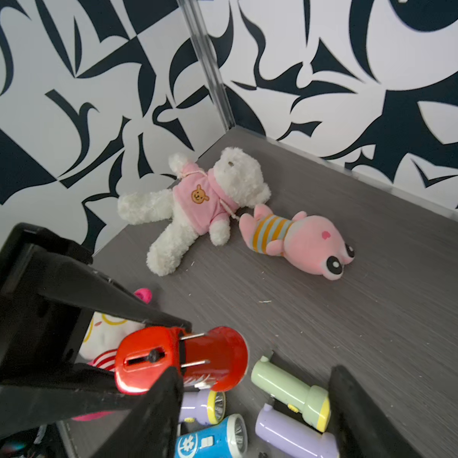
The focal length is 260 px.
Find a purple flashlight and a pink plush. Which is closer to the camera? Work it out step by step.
Purple flashlight: pixel (283, 431), depth ≈ 34.5 cm
Pink plush: pixel (306, 239), depth ≈ 42.5 cm
Comparison: 34.5 < 42.5
Answer: purple flashlight
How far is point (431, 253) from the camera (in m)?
0.455
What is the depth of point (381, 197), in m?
0.539
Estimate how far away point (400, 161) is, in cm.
50.7
